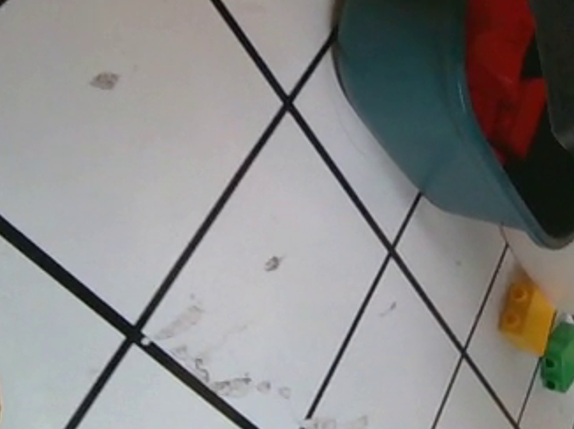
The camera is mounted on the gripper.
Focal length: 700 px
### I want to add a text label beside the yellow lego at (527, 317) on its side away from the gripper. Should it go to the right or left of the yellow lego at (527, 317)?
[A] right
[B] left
A

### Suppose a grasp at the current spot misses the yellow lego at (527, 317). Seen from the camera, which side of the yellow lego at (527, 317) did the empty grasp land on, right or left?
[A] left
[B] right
A

